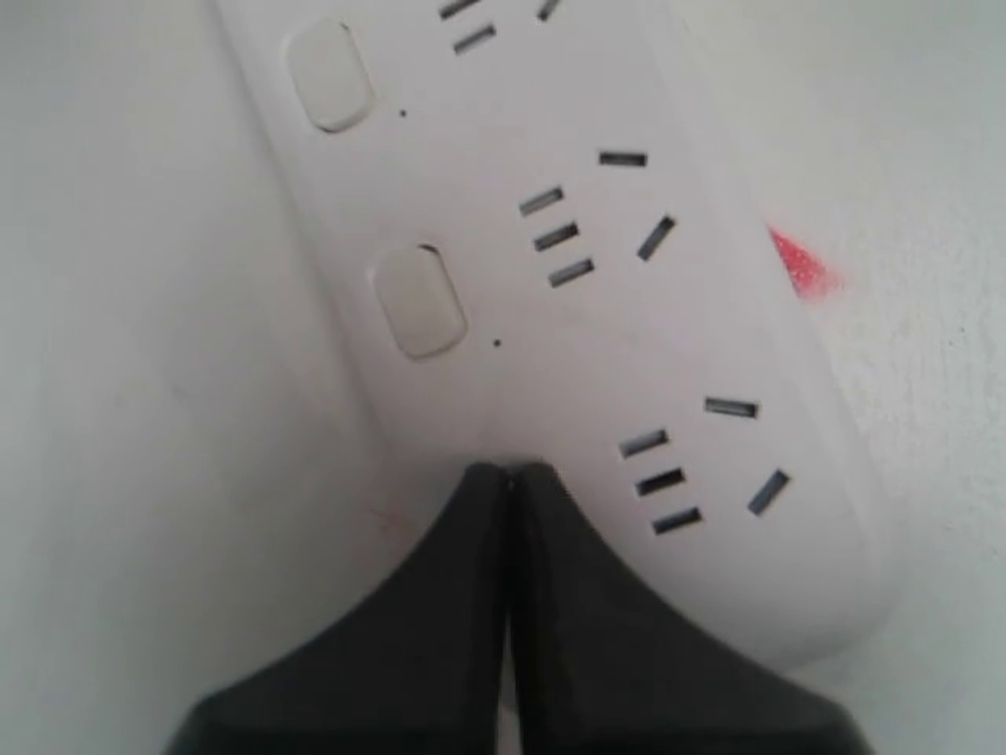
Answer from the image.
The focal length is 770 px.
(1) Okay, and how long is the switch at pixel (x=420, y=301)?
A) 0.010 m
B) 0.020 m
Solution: B
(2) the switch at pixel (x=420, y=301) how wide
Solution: 0.014 m
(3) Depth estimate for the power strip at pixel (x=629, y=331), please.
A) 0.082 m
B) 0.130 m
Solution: B
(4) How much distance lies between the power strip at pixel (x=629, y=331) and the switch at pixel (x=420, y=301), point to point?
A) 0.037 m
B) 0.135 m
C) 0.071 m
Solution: A
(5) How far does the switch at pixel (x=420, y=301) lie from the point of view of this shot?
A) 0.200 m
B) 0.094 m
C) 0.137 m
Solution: C
